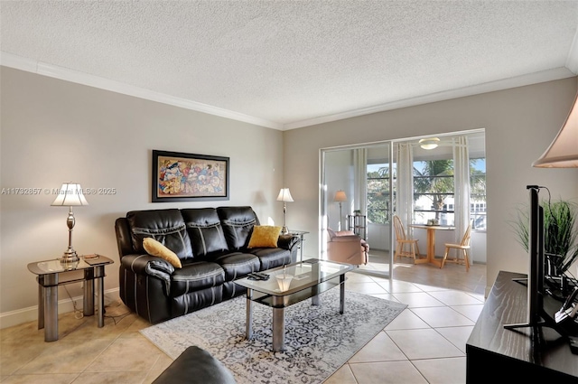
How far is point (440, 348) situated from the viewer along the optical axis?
2.45 meters

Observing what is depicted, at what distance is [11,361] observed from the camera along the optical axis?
2.25 meters

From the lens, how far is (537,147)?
10.9 feet

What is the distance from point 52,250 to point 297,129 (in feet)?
13.7

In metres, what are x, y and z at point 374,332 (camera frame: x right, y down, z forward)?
(0.80, 1.31, 2.72)

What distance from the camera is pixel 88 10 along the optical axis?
2.17 meters

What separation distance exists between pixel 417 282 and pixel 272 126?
12.2ft

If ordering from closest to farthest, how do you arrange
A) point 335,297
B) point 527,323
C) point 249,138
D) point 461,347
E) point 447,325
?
point 527,323 → point 461,347 → point 447,325 → point 335,297 → point 249,138

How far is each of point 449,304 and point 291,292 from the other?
2145mm

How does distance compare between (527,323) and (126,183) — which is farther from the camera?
(126,183)

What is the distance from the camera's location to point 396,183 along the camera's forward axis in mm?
6398

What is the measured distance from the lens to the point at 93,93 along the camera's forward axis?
3402 mm

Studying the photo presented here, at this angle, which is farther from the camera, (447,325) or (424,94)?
(424,94)

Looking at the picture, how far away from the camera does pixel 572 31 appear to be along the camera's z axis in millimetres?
2457

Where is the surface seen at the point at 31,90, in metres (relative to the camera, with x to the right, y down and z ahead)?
(-2.65, -1.04, 2.98)

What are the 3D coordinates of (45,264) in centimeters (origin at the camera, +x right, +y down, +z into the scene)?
(-234, 70, 280)

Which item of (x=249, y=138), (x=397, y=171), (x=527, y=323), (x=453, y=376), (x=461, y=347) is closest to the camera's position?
(x=527, y=323)

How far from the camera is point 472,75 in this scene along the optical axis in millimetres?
3367

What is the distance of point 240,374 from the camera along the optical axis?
6.84 feet

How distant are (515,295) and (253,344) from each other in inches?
76.5

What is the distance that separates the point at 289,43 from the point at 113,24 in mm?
1456

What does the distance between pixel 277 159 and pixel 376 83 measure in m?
2.64

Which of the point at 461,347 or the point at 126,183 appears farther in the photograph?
the point at 126,183
